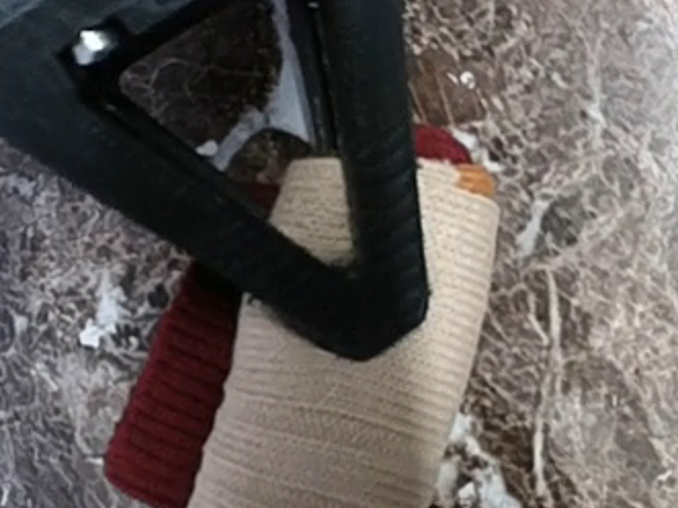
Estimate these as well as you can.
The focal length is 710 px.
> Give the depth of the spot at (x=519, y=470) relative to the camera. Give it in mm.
Maybe 130 millimeters.
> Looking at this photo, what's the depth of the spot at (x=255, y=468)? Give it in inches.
Roughly 4.2 inches.
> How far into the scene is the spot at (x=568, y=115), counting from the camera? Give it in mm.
I'd estimate 131 millimeters.
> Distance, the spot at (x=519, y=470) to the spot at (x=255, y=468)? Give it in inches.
I'd say 2.1 inches.
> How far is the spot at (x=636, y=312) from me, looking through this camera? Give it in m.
Maybe 0.125 meters.
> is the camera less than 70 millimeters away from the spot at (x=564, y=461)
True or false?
false
